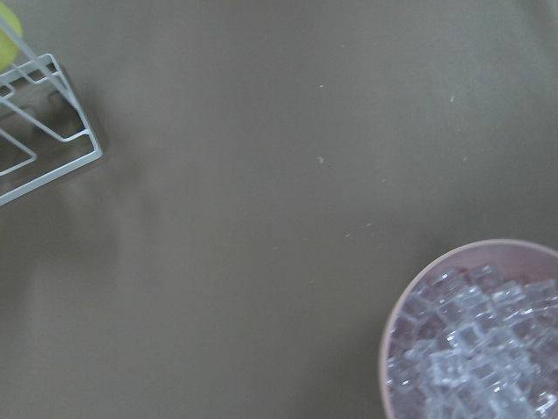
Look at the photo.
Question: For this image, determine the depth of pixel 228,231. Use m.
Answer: roughly 0.410m

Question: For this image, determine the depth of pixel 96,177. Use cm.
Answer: roughly 42.0cm

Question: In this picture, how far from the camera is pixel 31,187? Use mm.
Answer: roughly 411mm

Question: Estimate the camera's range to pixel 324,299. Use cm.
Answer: roughly 39.6cm

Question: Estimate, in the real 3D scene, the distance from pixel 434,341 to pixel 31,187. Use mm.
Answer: roughly 407mm

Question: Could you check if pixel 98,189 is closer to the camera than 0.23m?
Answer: nope

